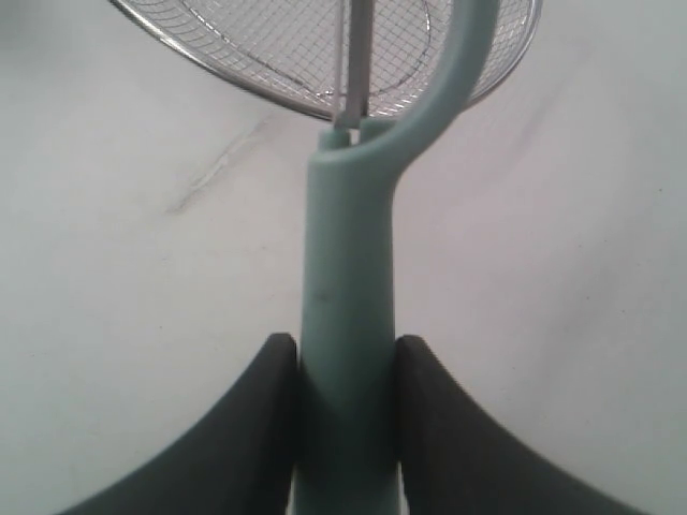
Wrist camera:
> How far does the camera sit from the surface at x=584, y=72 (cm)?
36.1 centimetres.
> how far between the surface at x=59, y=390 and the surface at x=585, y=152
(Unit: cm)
34.1 centimetres.
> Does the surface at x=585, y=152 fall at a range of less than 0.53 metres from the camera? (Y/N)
Y.
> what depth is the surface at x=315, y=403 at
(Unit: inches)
4.1 inches.
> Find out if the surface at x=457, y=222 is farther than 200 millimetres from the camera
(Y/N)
Y.
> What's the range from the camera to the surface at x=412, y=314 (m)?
0.310 metres.
